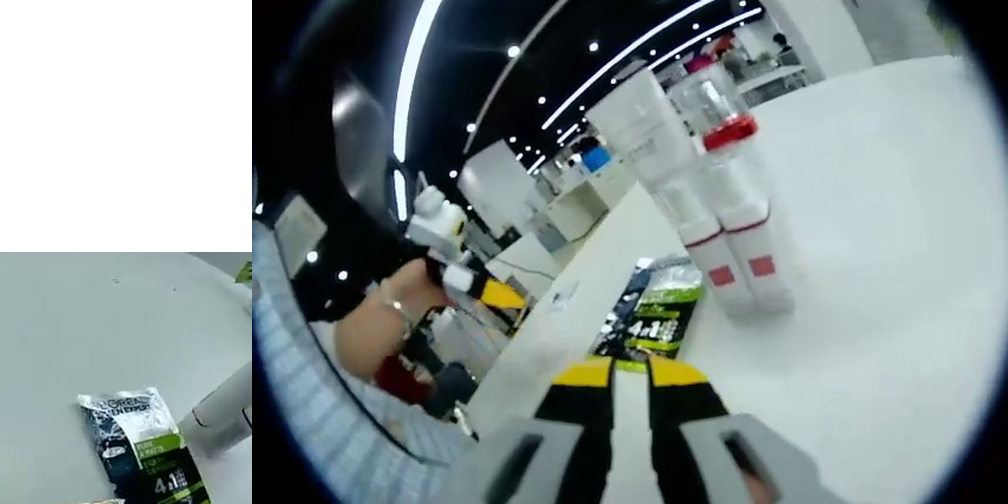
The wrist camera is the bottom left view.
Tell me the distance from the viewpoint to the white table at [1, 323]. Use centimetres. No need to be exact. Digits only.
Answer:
28
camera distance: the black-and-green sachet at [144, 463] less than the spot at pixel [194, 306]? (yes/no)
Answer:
Yes.
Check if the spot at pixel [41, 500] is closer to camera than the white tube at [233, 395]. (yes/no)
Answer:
Yes.
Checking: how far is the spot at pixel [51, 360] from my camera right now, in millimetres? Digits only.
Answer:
273
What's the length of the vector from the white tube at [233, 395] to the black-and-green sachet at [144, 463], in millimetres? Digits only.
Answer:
119
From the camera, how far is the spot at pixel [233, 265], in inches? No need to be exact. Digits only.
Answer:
81
